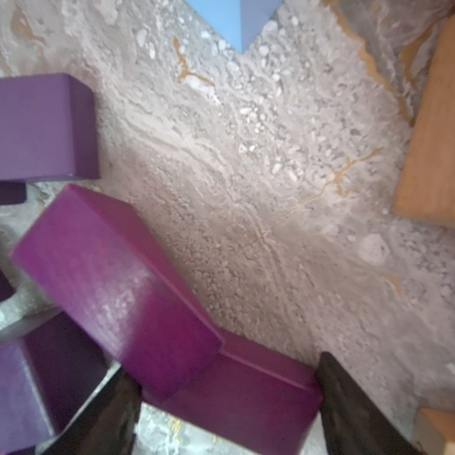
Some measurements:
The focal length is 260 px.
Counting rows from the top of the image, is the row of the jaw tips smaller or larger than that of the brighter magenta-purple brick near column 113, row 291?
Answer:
larger
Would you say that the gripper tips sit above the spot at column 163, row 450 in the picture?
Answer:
yes
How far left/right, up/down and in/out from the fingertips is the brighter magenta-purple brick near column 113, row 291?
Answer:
left 3.2 cm, up 3.9 cm, back 0.6 cm
